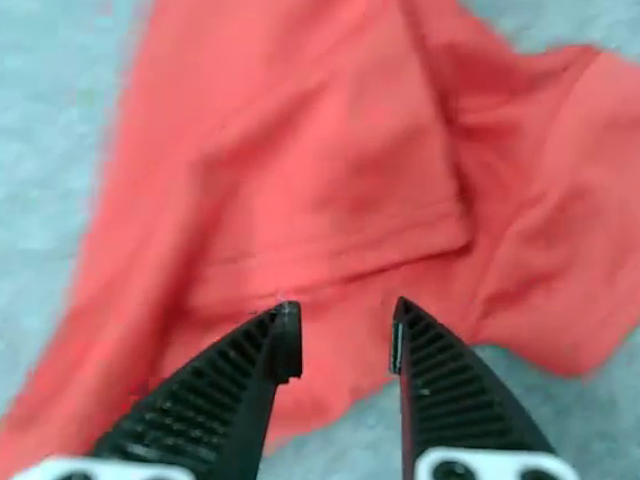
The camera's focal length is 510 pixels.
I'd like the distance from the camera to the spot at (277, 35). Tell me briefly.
It's about 0.202 meters away.
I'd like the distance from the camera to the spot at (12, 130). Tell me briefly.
It's about 0.229 meters away.
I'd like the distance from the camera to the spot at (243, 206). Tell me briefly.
It's about 0.209 meters away.
